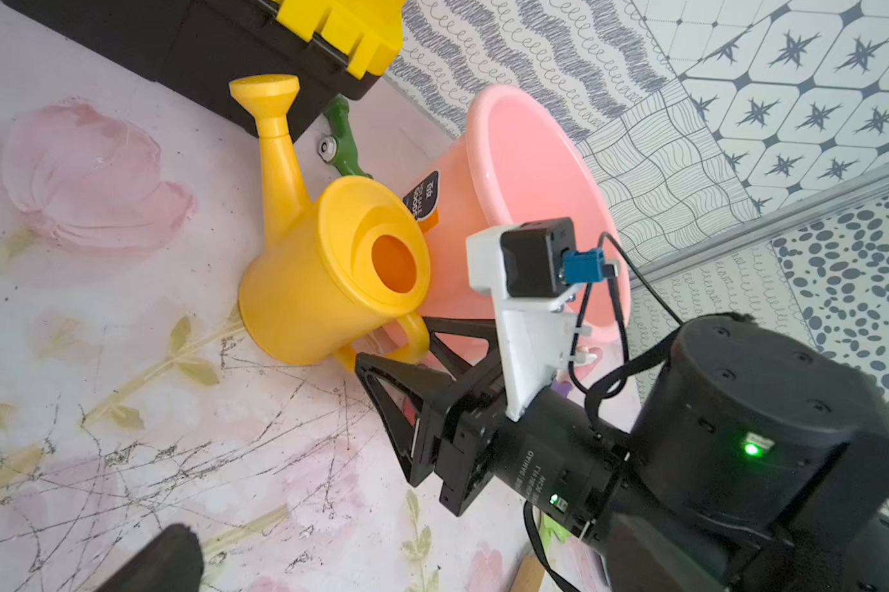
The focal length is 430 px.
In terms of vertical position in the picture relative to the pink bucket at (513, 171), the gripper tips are further down.
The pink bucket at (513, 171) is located 15.8 inches from the end effector's fingertips.
